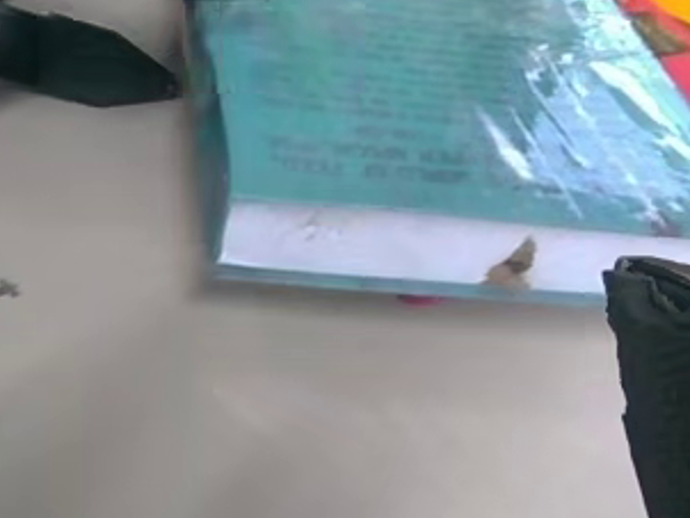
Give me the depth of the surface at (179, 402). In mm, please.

242

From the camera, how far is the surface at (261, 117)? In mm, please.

256

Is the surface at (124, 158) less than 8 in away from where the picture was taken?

No.

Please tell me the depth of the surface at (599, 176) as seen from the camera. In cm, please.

28.0

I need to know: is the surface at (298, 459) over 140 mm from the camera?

Yes.

